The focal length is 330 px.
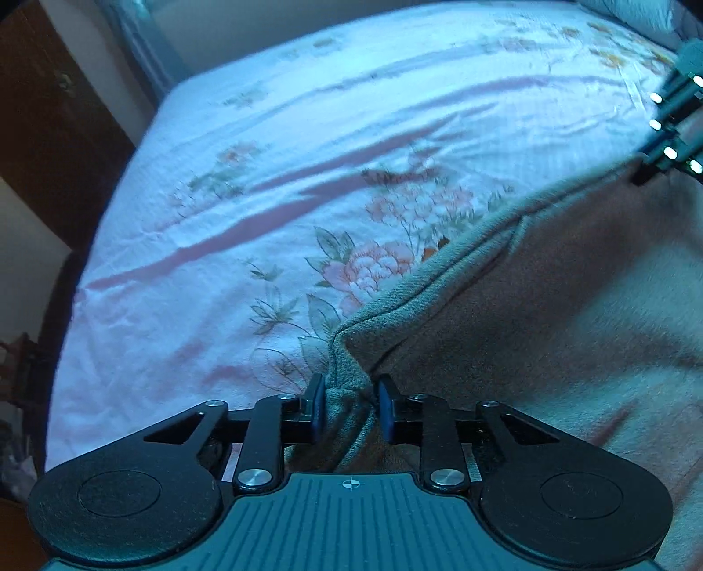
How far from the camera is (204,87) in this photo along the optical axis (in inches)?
23.80

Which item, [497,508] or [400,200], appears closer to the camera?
[497,508]

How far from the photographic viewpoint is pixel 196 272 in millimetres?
263

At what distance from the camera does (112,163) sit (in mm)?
1235

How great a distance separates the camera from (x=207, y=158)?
0.37 meters

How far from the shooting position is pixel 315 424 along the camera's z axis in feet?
0.32

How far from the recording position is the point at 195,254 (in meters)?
0.28

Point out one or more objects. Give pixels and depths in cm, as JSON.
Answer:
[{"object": "pink floral bed sheet", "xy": [263, 153], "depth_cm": 33.7}]

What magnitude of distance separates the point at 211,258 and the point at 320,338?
0.13 metres

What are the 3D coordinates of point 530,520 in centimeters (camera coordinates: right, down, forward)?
(3.2, 3.9, 4.2)

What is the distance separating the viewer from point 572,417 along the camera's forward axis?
5.24 inches

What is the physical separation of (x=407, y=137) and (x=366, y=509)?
1.008 ft

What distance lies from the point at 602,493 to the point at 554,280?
13.5 cm

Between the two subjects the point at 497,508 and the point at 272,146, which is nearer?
the point at 497,508

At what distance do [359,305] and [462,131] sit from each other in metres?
0.20

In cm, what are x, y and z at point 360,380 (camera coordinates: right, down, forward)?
(0.4, 3.3, 13.6)

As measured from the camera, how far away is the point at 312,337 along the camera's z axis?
0.21 m

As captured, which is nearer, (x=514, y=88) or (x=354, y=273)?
(x=354, y=273)
